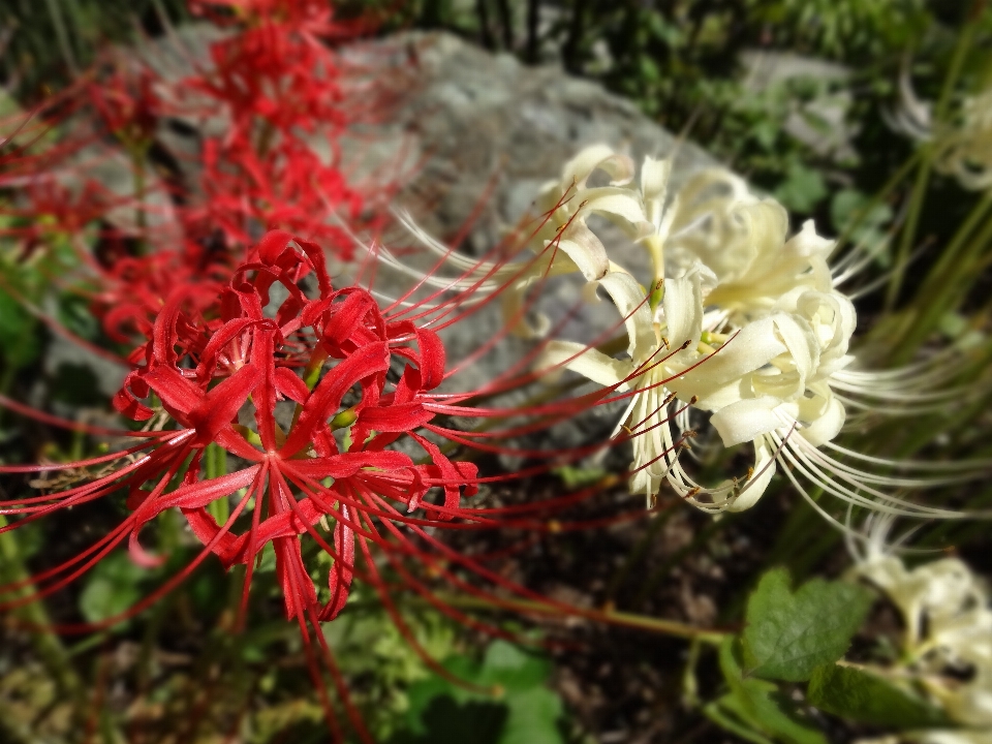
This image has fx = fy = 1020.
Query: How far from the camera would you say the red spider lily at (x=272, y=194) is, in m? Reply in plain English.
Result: In this image, the depth of the red spider lily at (x=272, y=194) is roughly 0.66 meters.
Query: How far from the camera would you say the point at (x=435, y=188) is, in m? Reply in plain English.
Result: In this image, the depth of the point at (x=435, y=188) is roughly 0.89 meters.
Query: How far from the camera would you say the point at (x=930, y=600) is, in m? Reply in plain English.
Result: In this image, the depth of the point at (x=930, y=600) is roughly 0.55 meters.
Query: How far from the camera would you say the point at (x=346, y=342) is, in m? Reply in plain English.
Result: In this image, the depth of the point at (x=346, y=342) is roughly 0.36 meters.
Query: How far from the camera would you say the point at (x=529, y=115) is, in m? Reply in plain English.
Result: In this image, the depth of the point at (x=529, y=115) is roughly 0.98 meters.
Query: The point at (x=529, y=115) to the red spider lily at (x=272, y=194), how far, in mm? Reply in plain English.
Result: Between the point at (x=529, y=115) and the red spider lily at (x=272, y=194), the distance is 391 millimeters.
